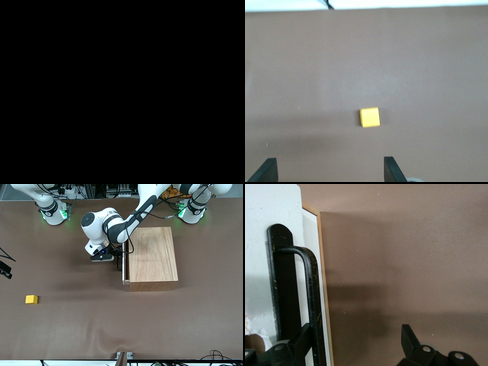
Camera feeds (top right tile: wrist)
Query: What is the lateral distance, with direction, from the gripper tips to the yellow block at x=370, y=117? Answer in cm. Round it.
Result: right 9
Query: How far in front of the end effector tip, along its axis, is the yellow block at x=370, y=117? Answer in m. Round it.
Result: 0.36
